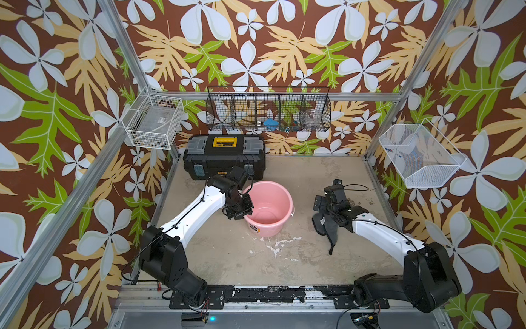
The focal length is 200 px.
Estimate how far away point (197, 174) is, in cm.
103.5
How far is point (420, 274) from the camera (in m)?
0.42
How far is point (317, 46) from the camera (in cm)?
79.8
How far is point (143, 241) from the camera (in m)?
0.44
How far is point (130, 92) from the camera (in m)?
0.84
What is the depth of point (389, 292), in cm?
54.7
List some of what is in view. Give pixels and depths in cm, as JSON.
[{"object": "blue item in basket", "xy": [271, 124], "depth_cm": 96.2}, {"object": "black wire basket", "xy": [256, 107], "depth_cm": 99.0}, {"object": "black yellow toolbox", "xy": [208, 157], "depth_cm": 98.3}]
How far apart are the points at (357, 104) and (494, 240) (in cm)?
71.7
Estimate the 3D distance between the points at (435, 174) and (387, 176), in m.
0.32
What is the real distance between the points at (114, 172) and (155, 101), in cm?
39.1
